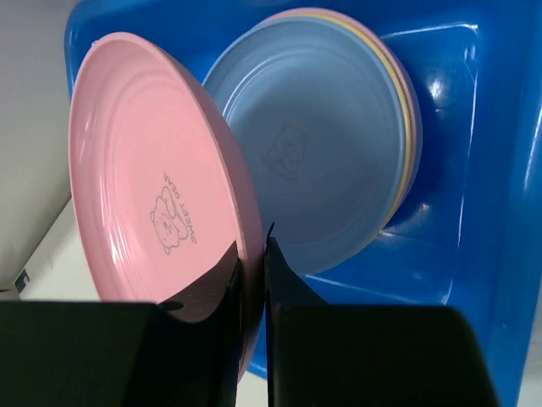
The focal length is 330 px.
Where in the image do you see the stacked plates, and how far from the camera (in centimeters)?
[313, 153], 26.4 centimeters

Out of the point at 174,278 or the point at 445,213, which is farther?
the point at 445,213

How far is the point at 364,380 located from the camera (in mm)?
29

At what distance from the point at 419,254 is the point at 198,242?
8.16 inches

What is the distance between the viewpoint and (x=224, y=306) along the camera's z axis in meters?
0.077

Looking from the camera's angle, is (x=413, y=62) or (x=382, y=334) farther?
(x=413, y=62)

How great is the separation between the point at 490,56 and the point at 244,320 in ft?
0.840

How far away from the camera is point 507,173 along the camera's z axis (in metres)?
0.165

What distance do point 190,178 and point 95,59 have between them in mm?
83

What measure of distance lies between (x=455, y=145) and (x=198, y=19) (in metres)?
0.244

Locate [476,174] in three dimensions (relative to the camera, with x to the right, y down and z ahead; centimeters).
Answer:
(16.0, -2.7, 25.6)

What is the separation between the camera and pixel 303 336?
0.032 meters

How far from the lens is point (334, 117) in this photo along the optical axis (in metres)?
0.248

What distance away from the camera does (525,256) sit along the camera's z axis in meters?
0.155

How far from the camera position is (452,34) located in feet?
0.826

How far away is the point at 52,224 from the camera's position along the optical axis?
693 mm

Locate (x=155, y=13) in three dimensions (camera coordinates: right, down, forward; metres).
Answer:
(-0.099, -0.167, 0.281)

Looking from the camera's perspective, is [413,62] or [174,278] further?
[413,62]
